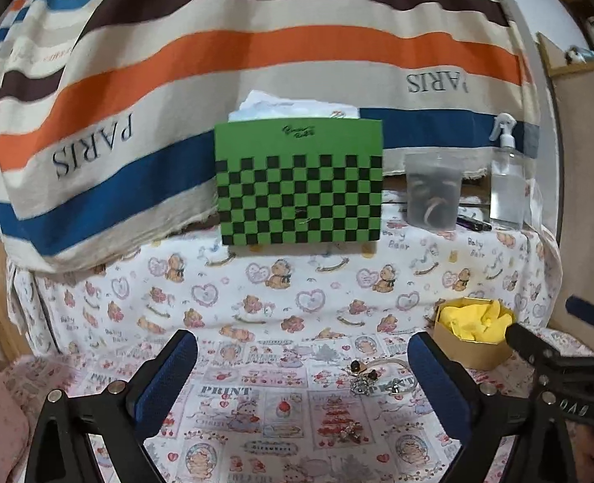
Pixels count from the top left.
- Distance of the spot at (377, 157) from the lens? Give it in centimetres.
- ~24.9 cm
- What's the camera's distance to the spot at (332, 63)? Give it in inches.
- ~12.2 in
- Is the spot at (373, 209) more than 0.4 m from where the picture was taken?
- no
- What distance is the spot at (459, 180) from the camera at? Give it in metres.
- ~0.302 m
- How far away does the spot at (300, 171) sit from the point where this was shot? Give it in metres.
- ~0.251 m
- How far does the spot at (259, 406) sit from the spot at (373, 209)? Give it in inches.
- ~9.1 in
